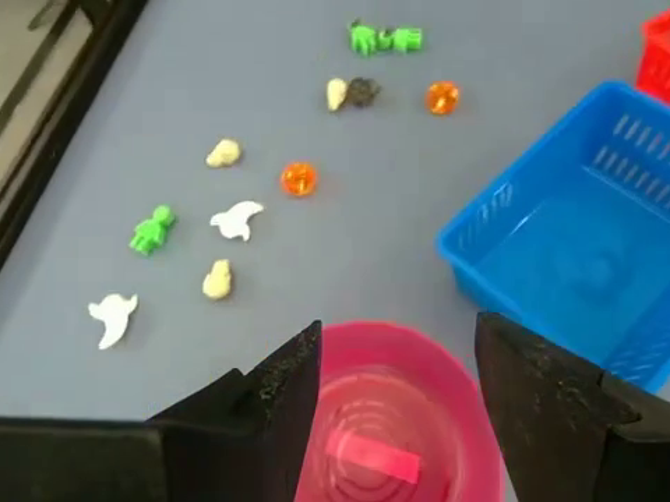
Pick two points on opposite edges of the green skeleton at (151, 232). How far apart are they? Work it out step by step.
Physical span ≈ 3.4 cm
Opposite edges: (134, 249), (172, 214)
Span in the image = √((172 - 134)² + (249 - 214)²) = 52 px
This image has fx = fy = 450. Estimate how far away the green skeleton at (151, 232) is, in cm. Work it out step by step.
Depth = focal length × physical span / span in the image = 450 × 3.4 / 52 = 29.4 cm
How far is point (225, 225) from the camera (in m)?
0.300
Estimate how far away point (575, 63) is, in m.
0.342
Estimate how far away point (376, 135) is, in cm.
33.0
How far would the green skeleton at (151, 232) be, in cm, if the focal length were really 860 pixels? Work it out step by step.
Depth = focal length × physical span / span in the image = 860 × 3.4 / 52 = 56.2 cm
